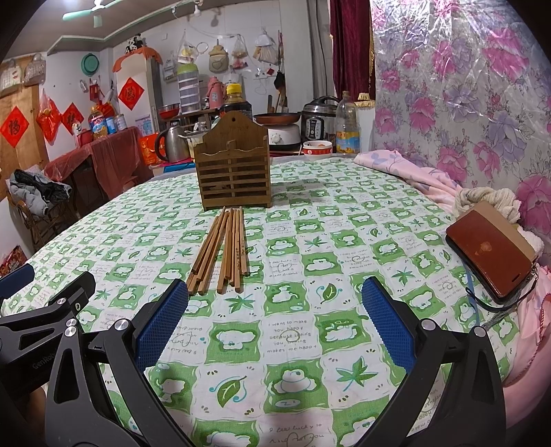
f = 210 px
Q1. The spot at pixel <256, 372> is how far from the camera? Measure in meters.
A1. 0.13 m

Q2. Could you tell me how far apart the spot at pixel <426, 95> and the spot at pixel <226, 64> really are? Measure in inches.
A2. 96 in

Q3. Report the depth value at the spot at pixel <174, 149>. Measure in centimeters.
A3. 110 cm

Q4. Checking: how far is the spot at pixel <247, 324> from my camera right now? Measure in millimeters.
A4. 175 mm

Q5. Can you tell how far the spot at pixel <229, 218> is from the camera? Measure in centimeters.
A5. 37 cm

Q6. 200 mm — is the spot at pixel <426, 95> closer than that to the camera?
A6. no

